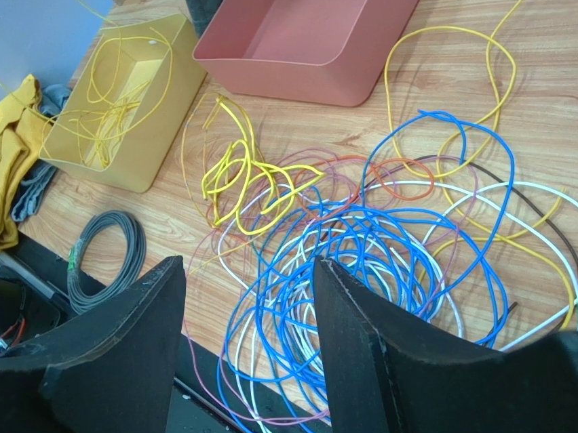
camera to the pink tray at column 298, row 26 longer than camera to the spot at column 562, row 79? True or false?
true
